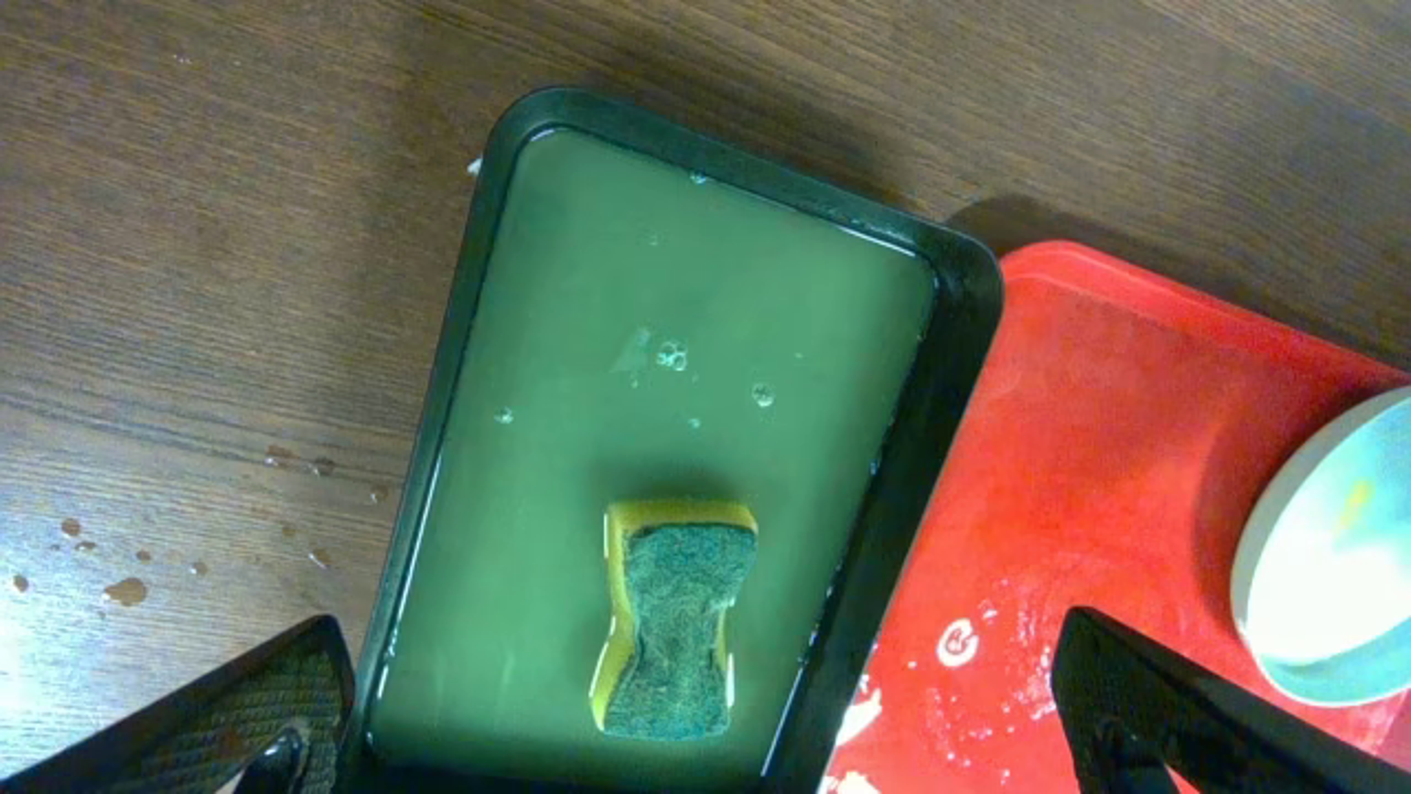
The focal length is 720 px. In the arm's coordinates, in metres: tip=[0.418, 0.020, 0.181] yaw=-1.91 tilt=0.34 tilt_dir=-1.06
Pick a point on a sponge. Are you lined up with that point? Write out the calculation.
Sponge: pixel (677, 541)
Where the gripper would land: (593, 390)
Offset right in the image ≈ 0.028 m
Offset up in the image ≈ -0.054 m
Image right, in the arm's axes = (cos(yaw), sin(yaw)) = (cos(-1.91), sin(-1.91)) = (-0.333, -0.943)
Image up, in the arm's axes = (-sin(yaw), cos(yaw)) = (0.943, -0.333)
Move = offset right * image right + offset up * image up = 0.028 * (-0.333, -0.943) + (-0.054) * (0.943, -0.333) = (-0.060, -0.008) m
Goal = tip + move = (0.418, 0.020) + (-0.060, -0.008) = (0.358, 0.012) m
Distance to move = sqrt((-0.060)^2 + (-0.008)^2) = 0.061 m
Lined up (within 0.02 m)? 0.061 >= 0.02, so no
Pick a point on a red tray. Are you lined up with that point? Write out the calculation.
Red tray: pixel (1154, 395)
Where the gripper would land: (593, 390)
Offset right in the image ≈ 0.264 m
Offset up in the image ≈ -0.013 m
Image right, in the arm's axes = (cos(yaw), sin(yaw)) = (cos(-1.91), sin(-1.91)) = (-0.333, -0.943)
Image up, in the arm's axes = (-sin(yaw), cos(yaw)) = (0.943, -0.333)
Move = offset right * image right + offset up * image up = 0.264 * (-0.333, -0.943) + (-0.013) * (0.943, -0.333) = (-0.100, -0.245) m
Goal = tip + move = (0.418, 0.020) + (-0.100, -0.245) = (0.318, -0.225) m
Distance to move = sqrt((-0.100)^2 + (-0.245)^2) = 0.265 m
Lined up (within 0.02 m)? 0.265 >= 0.02, so no
